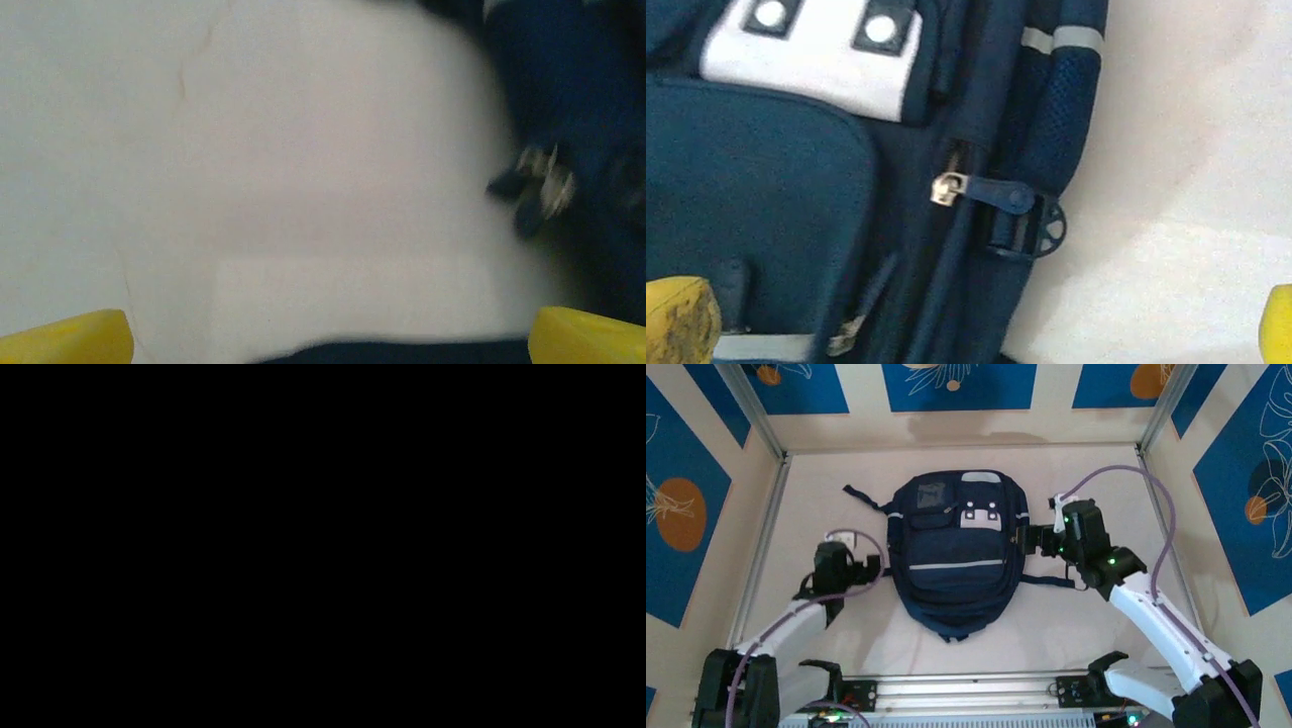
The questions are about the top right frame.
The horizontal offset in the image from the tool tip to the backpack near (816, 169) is 0.07 m left.
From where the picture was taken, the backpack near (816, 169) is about 0.24 m away.
